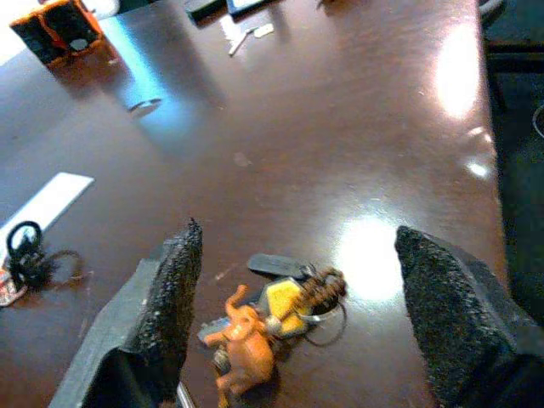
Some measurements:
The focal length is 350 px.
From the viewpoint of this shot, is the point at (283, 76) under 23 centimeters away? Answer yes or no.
no

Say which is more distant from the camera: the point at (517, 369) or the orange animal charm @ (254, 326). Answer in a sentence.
That's the orange animal charm @ (254, 326).

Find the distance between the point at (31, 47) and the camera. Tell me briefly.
Approximately 64.8 centimeters.

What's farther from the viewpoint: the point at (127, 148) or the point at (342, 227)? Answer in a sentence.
The point at (127, 148) sits farther back.

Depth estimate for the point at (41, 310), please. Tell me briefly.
Approximately 20.4 centimeters.

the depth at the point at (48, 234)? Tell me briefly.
25.7 centimeters.

